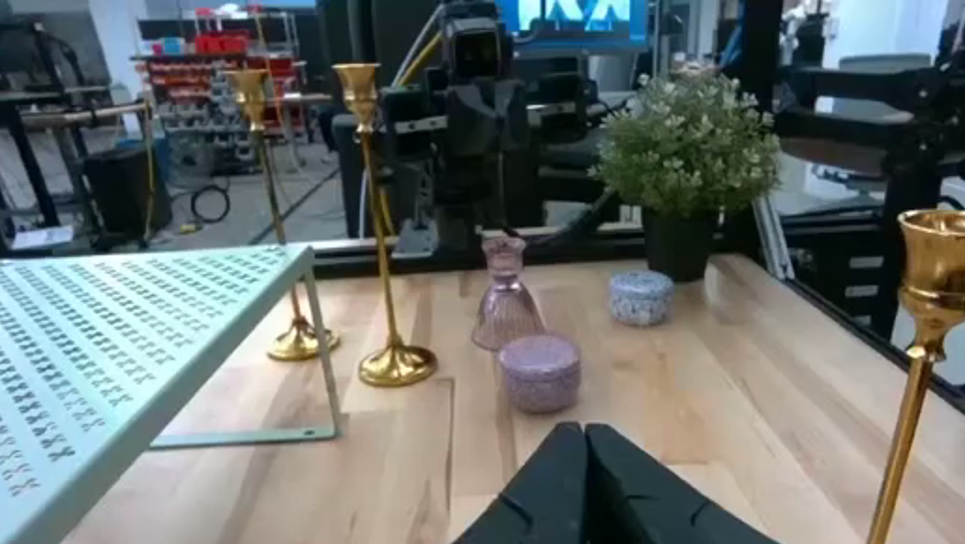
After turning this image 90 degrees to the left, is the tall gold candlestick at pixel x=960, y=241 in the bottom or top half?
top

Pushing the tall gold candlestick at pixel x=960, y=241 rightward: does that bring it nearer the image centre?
no

